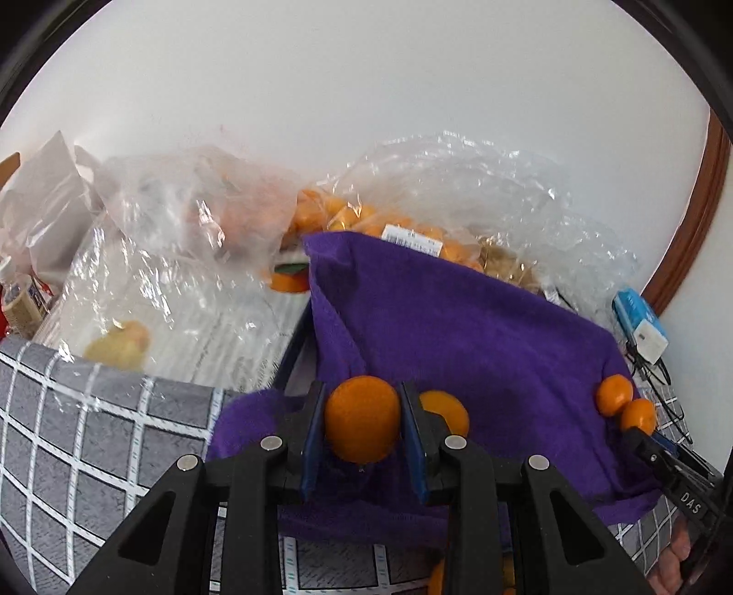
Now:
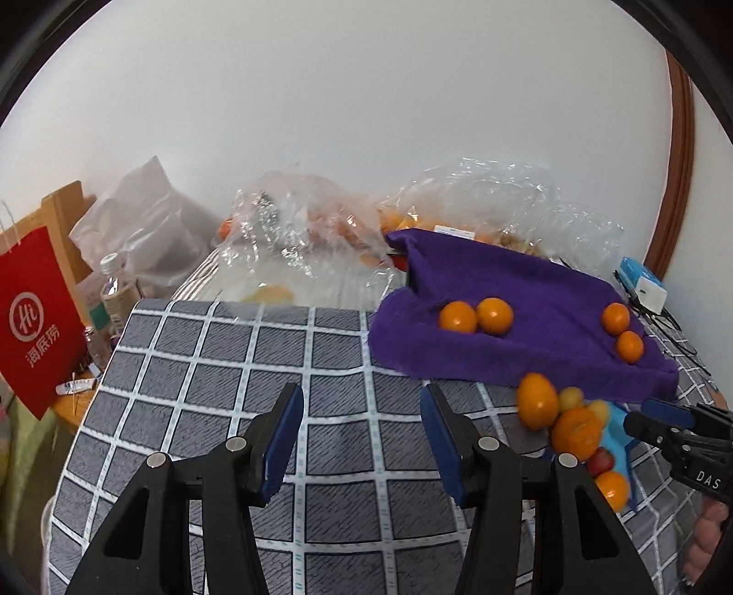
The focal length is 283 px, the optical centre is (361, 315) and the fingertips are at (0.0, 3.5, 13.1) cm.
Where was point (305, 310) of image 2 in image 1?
[141, 383]
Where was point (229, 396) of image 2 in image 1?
[62, 500]
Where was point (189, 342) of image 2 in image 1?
[31, 412]
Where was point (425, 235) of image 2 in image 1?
[364, 243]
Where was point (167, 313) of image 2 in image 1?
[19, 364]
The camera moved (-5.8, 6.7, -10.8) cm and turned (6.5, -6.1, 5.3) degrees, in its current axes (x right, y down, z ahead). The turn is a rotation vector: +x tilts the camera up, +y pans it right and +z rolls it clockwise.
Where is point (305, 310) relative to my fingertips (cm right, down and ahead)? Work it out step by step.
Same point in image 1: (141, 383)
Lens distortion: too large to triangulate
Depth by eye ≈ 23.5 cm
Right of the camera = (x - centre x) * depth / focal length = (305 - 361) * 23.5 / 283 = -4.7 cm
Down from the camera = (y - centre y) * depth / focal length = (310 - 315) * 23.5 / 283 = -0.4 cm
From the fingertips = (right, down, depth) - fingertips = (-4.7, -0.4, 23.5) - (0.0, 3.5, 13.1) = (-4.7, -3.9, 10.4) cm
Between the fingers? no
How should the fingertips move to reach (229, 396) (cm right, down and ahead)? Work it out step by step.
Same point in image 1: (62, 500)
Lens distortion: too large to triangulate
Depth by eye ≈ 16.7 cm
Right of the camera ≈ -8.7 cm
Down from the camera ≈ 5.3 cm
From the fingertips = (right, down, depth) - fingertips = (-8.7, 5.3, 16.7) - (0.0, 3.5, 13.1) = (-8.7, 1.8, 3.6) cm
Between the fingers? no
